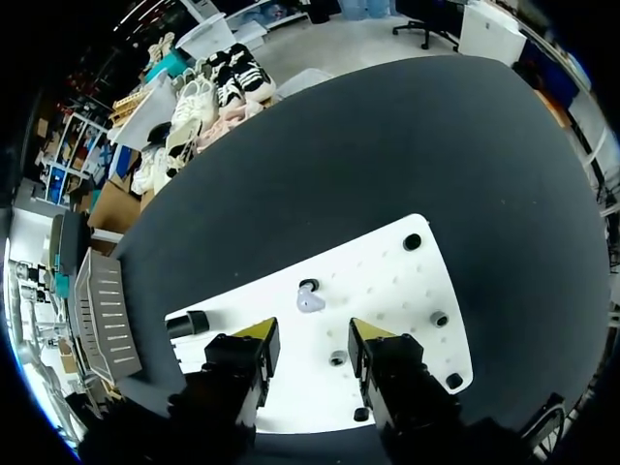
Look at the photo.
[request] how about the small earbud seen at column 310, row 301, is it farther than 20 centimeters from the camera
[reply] no
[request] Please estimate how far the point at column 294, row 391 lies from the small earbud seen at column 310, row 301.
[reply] 9.9 centimeters
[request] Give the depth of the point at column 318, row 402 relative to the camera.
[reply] 13.7 centimeters
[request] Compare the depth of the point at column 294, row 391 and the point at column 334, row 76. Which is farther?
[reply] the point at column 334, row 76
